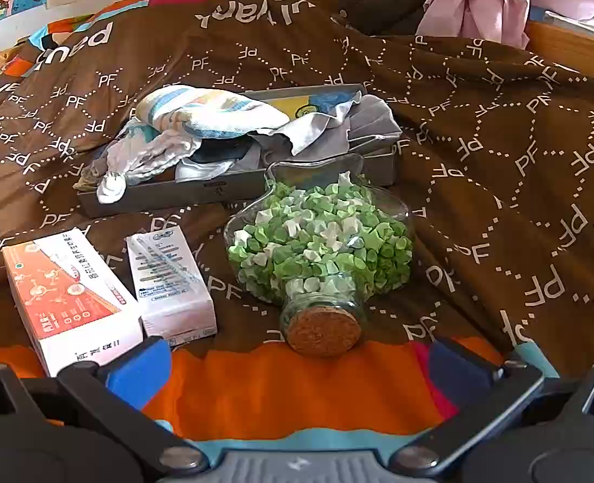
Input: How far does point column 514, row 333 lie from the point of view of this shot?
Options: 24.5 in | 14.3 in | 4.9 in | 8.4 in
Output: 8.4 in
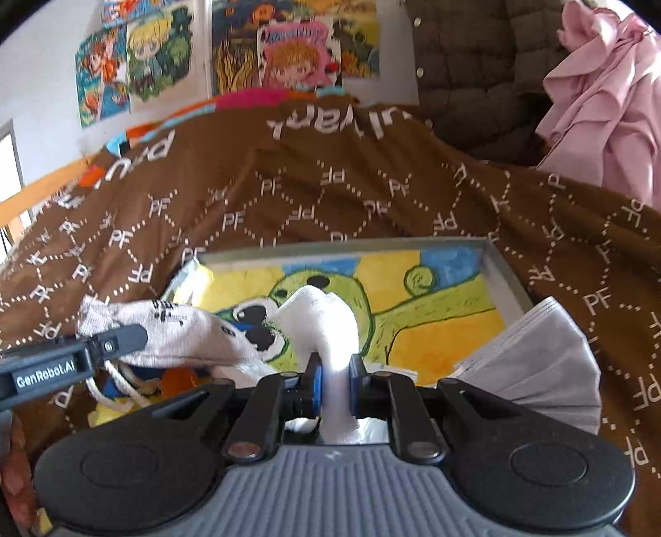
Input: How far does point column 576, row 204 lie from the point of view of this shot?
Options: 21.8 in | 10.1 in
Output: 10.1 in
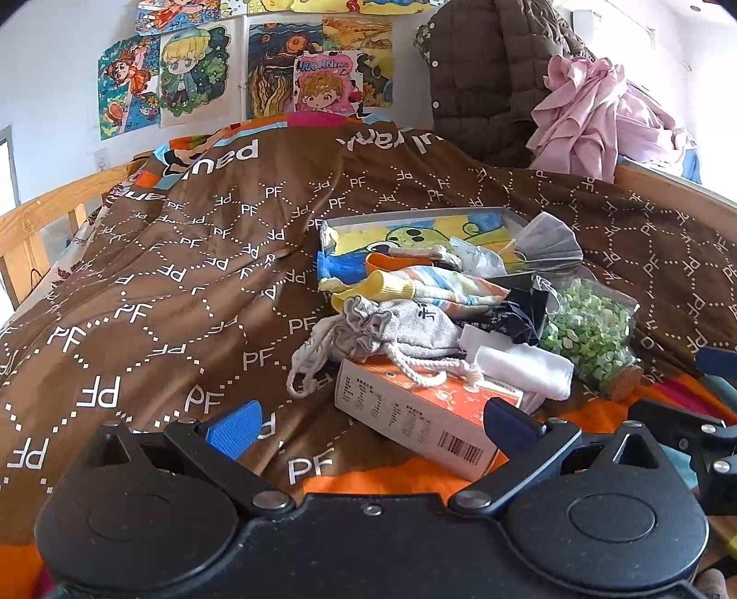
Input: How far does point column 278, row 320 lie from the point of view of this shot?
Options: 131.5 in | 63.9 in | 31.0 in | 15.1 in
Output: 15.1 in
